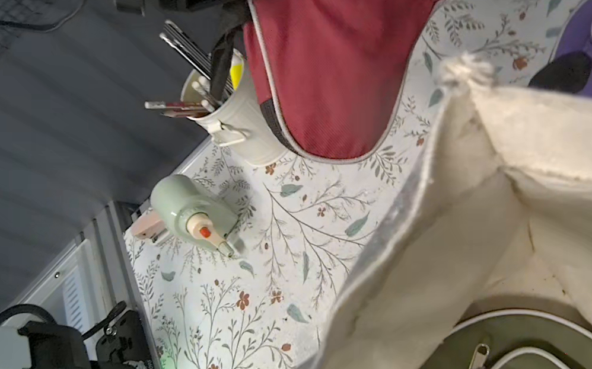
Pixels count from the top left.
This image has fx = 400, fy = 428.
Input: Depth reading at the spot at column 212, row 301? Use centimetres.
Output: Estimated at 50.4 cm.
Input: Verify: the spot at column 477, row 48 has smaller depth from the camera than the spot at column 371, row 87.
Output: no
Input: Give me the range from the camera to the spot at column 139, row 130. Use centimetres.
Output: 64.4 cm, roughly.
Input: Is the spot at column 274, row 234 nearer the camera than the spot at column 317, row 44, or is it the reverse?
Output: That's the spot at column 317, row 44.
